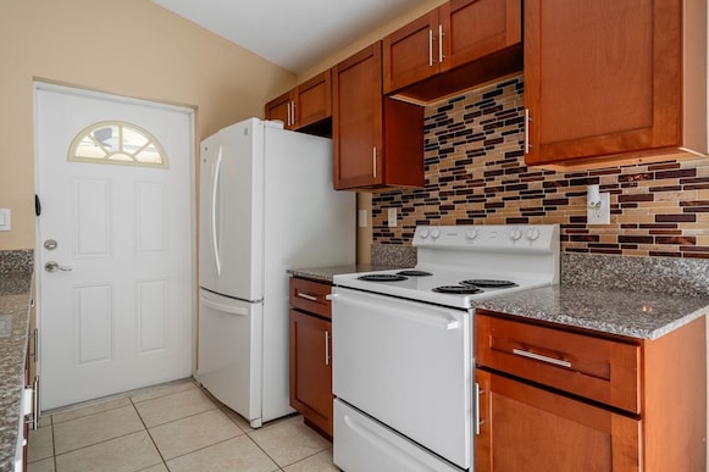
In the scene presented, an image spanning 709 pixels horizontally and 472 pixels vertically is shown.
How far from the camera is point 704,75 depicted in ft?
4.48

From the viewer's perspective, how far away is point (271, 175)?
2.39 m

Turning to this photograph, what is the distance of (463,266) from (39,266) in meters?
2.47

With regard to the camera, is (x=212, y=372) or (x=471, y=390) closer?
(x=471, y=390)

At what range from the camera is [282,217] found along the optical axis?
2447 millimetres

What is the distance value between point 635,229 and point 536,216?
15.4 inches

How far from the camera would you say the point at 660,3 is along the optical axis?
1199mm

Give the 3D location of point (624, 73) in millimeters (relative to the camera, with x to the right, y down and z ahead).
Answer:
(823, -495, 1284)

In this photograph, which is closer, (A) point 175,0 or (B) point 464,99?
(B) point 464,99

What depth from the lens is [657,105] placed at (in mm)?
1222

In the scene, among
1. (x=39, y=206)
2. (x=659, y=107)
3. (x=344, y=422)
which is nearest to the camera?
(x=659, y=107)

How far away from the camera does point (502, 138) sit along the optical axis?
200 cm

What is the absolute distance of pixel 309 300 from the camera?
7.41 feet

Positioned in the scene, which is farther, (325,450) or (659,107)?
(325,450)

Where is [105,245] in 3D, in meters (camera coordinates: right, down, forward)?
(-1.61, 0.06, 2.78)

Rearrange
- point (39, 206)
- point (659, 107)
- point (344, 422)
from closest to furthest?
1. point (659, 107)
2. point (344, 422)
3. point (39, 206)

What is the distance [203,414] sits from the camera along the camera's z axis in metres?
2.56

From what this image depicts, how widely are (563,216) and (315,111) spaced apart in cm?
150

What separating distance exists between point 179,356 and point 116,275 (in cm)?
73

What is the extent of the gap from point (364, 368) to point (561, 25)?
4.82ft

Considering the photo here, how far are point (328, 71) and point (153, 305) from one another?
1962 mm

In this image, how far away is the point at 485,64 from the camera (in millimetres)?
1749

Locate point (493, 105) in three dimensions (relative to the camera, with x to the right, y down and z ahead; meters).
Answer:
(0.66, -0.62, 2.02)
